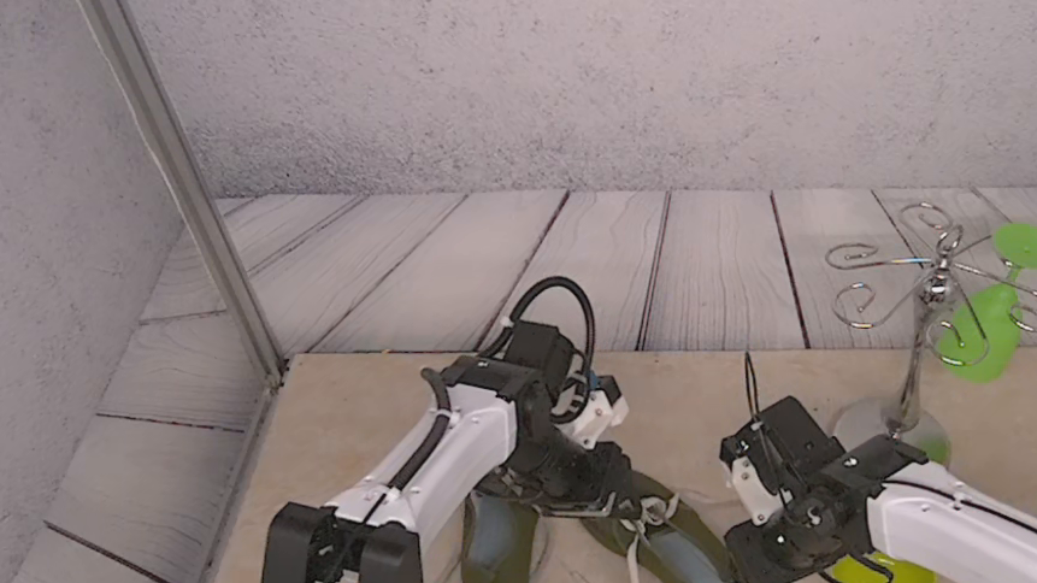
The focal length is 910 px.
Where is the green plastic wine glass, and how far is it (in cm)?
(989, 346), 102.0 cm
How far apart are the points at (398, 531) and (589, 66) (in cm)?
61.2
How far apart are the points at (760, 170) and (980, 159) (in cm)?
25.3
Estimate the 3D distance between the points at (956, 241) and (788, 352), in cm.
39.4
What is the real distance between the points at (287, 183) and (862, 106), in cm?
66.7
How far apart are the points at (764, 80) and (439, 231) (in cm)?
43.2
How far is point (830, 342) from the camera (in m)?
1.266
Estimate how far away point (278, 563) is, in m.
0.555
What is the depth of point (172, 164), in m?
1.010
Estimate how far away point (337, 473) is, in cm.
112.0
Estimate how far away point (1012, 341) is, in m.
1.033
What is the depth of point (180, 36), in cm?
93.5
